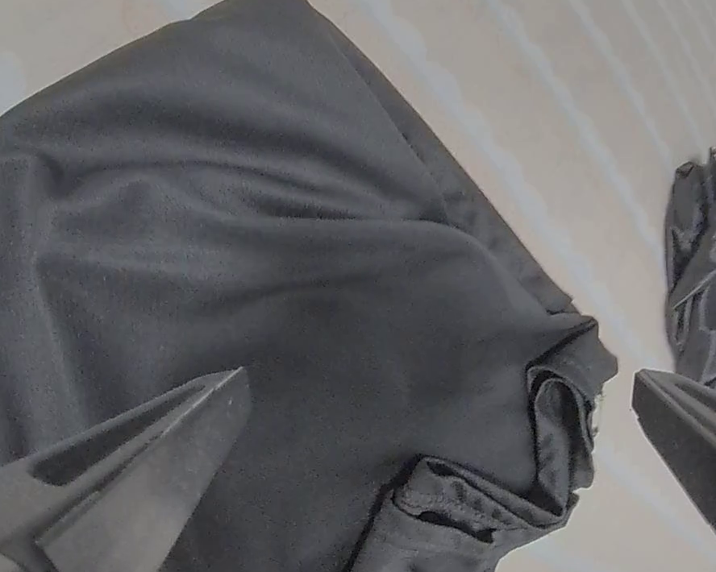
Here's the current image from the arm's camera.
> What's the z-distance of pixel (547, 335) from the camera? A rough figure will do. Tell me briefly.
Approximately 8 inches.
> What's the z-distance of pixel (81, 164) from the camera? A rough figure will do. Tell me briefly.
Approximately 5 inches.
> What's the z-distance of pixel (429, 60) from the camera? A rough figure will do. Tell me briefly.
Approximately 7 inches.
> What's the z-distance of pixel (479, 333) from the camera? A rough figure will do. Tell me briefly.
Approximately 7 inches.
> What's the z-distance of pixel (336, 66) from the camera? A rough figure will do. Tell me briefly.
Approximately 6 inches.
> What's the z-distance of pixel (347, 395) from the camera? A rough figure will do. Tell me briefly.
Approximately 7 inches.
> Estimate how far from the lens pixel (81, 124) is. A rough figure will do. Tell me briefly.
Its depth is about 5 inches.
